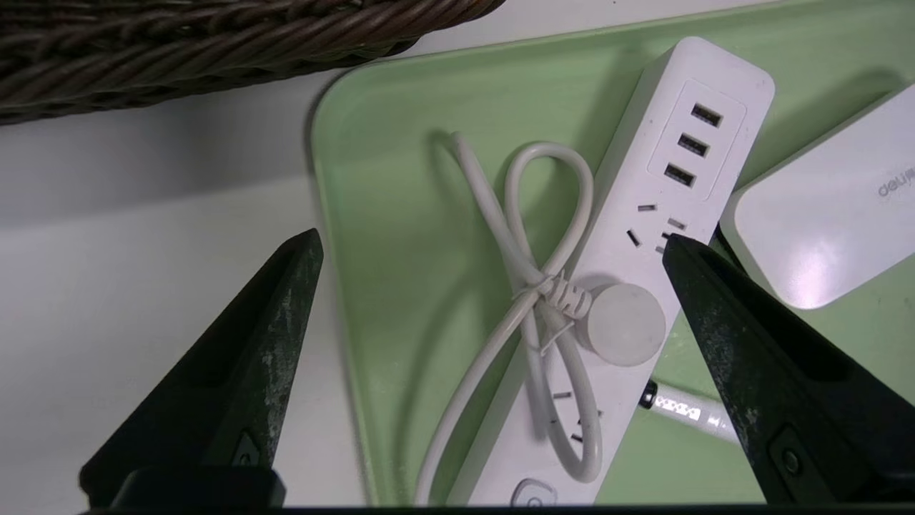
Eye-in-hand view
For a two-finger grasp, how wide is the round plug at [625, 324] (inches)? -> about 1.2 inches
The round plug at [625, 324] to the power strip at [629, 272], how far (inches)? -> about 1.0 inches
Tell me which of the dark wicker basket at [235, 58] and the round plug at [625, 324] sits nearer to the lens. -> the dark wicker basket
